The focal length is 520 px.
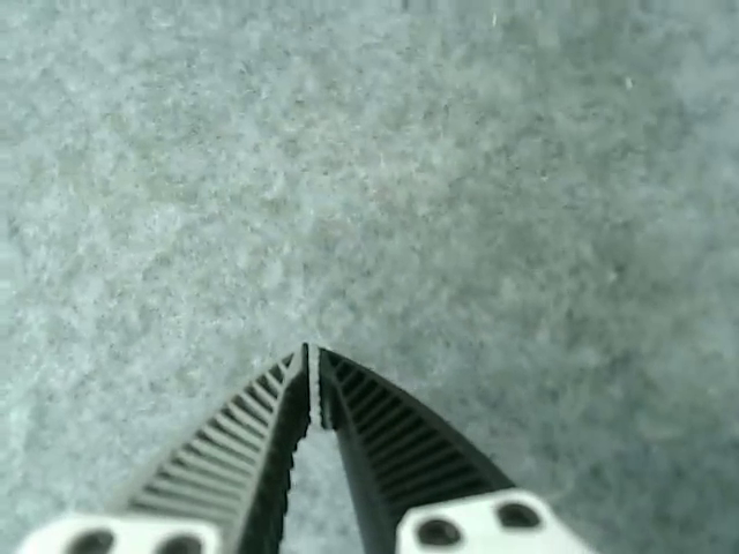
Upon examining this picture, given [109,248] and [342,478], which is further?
[109,248]

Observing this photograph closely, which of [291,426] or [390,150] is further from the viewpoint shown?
[390,150]

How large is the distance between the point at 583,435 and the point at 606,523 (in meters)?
0.02

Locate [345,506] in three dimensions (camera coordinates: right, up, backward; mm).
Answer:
(-6, -61, -139)

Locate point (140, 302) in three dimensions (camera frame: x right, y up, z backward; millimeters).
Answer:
(-71, -8, -164)

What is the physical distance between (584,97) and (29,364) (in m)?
0.19

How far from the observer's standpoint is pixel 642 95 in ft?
0.44

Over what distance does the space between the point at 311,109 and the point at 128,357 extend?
95 mm

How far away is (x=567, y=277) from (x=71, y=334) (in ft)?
0.50

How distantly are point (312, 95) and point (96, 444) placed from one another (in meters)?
0.13

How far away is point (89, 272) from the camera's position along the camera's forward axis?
0.561ft

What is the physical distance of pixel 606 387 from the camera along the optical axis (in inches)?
5.04

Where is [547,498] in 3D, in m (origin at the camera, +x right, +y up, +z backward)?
(0.044, -0.054, -0.128)

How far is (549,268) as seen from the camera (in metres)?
0.14

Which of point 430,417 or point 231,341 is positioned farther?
point 231,341

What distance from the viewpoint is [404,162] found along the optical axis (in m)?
0.15

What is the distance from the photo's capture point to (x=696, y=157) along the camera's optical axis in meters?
0.13

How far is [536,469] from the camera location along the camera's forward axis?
0.13 m

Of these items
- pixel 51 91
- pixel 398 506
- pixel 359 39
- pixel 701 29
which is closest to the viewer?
pixel 398 506

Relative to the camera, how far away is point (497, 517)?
7.4 centimetres

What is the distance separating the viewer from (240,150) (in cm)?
16.3

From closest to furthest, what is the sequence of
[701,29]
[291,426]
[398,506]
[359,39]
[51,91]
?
[398,506], [291,426], [701,29], [359,39], [51,91]

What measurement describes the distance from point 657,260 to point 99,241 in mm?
165
